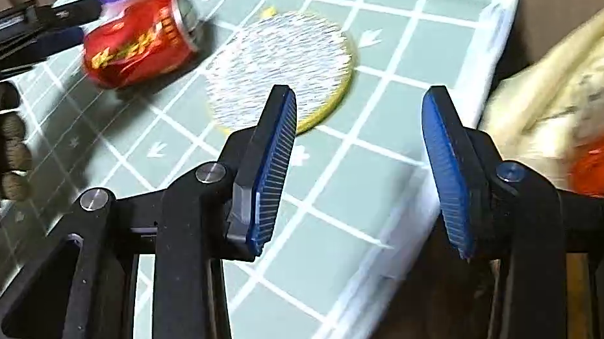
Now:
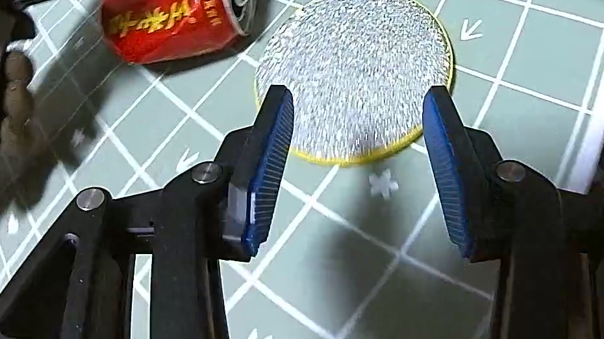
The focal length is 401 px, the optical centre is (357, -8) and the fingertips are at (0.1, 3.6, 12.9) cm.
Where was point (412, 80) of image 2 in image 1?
[321, 80]
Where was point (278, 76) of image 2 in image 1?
[224, 83]
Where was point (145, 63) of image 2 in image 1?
[121, 86]
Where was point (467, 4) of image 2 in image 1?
[368, 19]
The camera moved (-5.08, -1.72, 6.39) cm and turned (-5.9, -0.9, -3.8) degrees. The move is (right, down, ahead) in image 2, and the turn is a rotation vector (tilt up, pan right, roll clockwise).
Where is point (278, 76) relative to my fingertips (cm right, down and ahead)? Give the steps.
Same point in image 1: (224, 83)
Lens distortion: too large to triangulate
Depth ≈ 21.1 cm
Right of the camera = (x − centre x) × depth ÷ focal length = (278 − 357) × 21.1 ÷ 401 = -4.2 cm
Down from the camera = (y − centre y) × depth ÷ focal length = (76 − (-8)) × 21.1 ÷ 401 = 4.4 cm
Offset = (right, down, depth) − fingertips = (-4.2, 4.4, 21.1) − (0.1, 3.6, 12.9) = (-4.3, 0.8, 8.2) cm
Is that point where the fingertips would close? no
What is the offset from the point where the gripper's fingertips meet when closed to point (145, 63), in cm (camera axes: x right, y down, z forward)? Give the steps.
Same point in image 1: (121, 86)
Lens distortion: too large to triangulate
Depth ≈ 23.2 cm
Right of the camera ≈ -13.7 cm
Down from the camera ≈ 4.6 cm
Offset = (right, down, depth) − fingertips = (-13.7, 4.6, 23.2) − (0.1, 3.6, 12.9) = (-13.8, 1.0, 10.3) cm
Is that point where the fingertips would close? no
